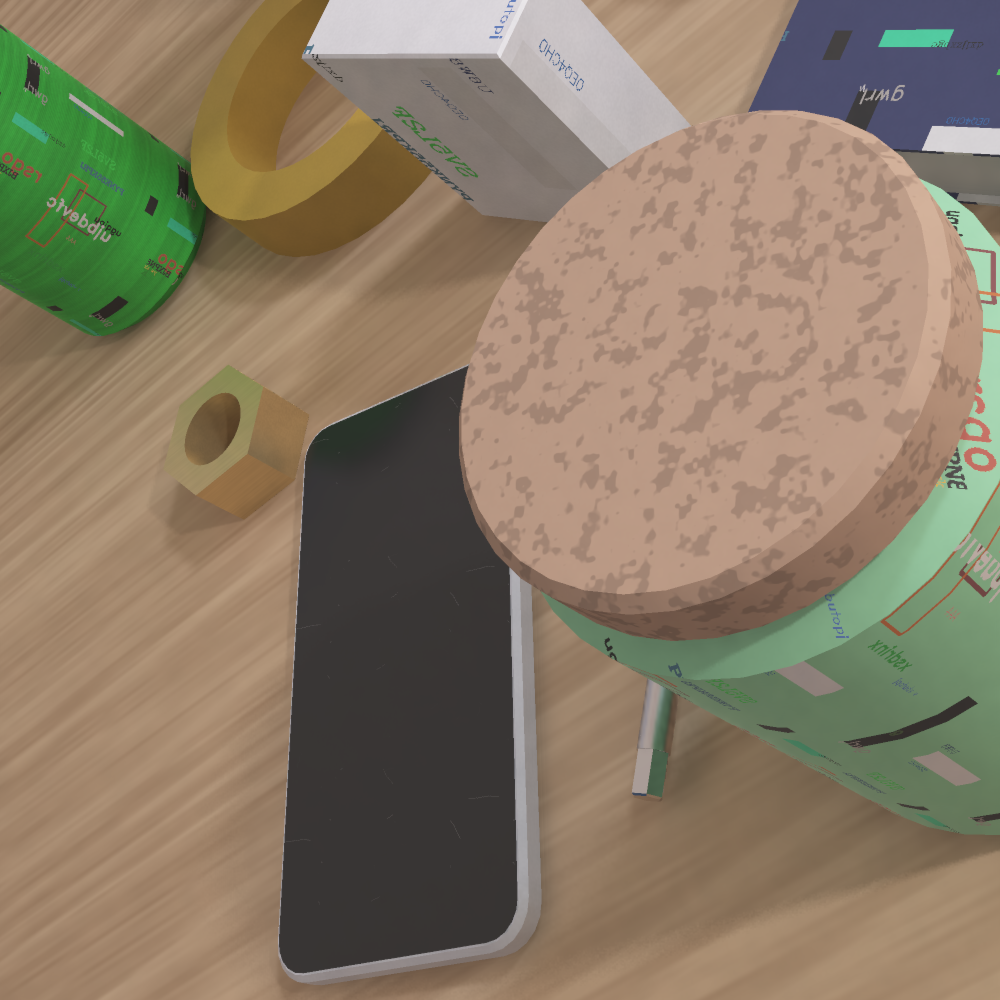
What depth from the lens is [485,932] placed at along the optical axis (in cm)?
31.4

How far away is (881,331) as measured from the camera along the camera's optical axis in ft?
0.55

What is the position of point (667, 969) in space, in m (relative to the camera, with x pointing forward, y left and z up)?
(0.293, -0.035, -0.098)

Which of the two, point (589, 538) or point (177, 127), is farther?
point (177, 127)

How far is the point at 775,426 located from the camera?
171 mm

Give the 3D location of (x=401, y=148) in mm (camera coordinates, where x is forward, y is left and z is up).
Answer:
(436, 31, 109)

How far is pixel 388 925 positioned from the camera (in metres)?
0.33

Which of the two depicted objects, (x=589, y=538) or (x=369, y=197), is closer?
(x=589, y=538)

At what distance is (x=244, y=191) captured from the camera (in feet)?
1.52

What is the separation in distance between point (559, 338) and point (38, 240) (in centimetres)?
32.3

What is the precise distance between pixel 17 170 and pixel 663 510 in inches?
13.62

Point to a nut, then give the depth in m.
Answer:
(252, 449), 0.415 m

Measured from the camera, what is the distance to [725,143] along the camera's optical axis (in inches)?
7.66

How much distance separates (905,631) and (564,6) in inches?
7.83

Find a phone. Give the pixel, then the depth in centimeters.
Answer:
[406,710], 35.4 centimeters

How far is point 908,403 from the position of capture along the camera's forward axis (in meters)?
0.16

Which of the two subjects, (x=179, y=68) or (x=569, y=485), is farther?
(x=179, y=68)

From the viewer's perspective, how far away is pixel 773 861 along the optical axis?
0.944ft

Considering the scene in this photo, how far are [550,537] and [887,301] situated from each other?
0.05m
